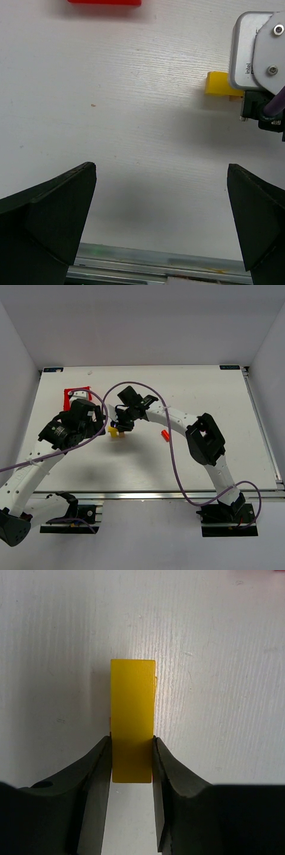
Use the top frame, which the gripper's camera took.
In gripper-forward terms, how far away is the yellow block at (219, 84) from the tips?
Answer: About 16.1 centimeters
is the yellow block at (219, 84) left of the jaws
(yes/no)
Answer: No
